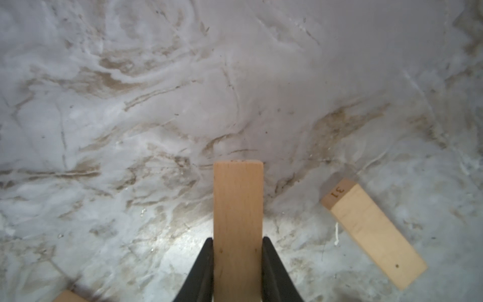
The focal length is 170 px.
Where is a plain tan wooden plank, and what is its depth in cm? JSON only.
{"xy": [239, 176], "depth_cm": 8.2}
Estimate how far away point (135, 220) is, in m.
0.126
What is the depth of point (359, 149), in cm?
12.3
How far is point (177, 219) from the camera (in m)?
0.126
